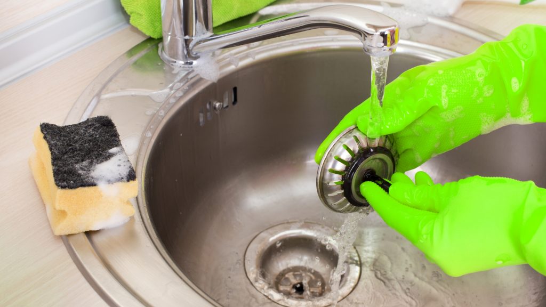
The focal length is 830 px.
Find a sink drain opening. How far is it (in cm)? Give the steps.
Pixel: (298, 264)
Edge pixels: (245, 256), (359, 275)
Size in pixels = √((359 − 245)² + (275 − 256)²) = 116 px
Physical size ≈ 11.1 cm
Distance from the camera = focal length × physical size / size in pixels = 830 × 11.1 / 116 = 79.4 cm
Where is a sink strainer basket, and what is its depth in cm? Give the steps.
Pixel: (354, 169)
Edge pixels: (324, 203), (383, 136)
Size in pixels = √((383 − 324)² + (203 − 136)²) = 89 px
Physical size ≈ 7.3 cm
Distance from the camera = focal length × physical size / size in pixels = 830 × 7.3 / 89 = 68.1 cm
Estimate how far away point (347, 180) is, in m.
0.67
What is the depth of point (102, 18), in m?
0.78
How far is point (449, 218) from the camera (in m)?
0.60
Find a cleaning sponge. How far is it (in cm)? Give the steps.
Pixel: (83, 175)
Edge pixels: (65, 126), (102, 227)
Size in pixels = √((102 − 65)² + (227 − 126)²) = 108 px
Physical size ≈ 7.6 cm
Distance from the camera = focal length × physical size / size in pixels = 830 × 7.6 / 108 = 58.4 cm
